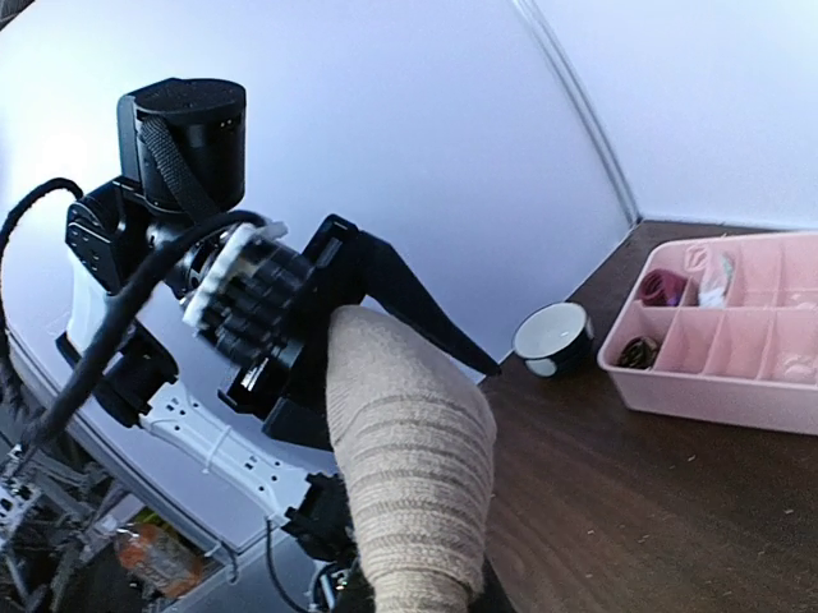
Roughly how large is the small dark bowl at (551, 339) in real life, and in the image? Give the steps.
Actual size ≈ 10.5 cm
Opposite edges: (523, 359), (588, 316)
Size in pixels = sqrt((588 - 523)^2 + (359 - 316)^2) = 78 px
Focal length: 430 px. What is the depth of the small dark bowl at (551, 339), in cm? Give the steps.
Depth = focal length * actual size / size in pixels = 430 * 10.5 / 78 = 57.9 cm
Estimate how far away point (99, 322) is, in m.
0.29
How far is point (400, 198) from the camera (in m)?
0.65
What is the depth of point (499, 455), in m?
0.53
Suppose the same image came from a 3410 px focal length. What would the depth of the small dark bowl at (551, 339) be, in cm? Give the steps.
Depth = focal length * actual size / size in pixels = 3410 * 10.5 / 78 = 459.0 cm
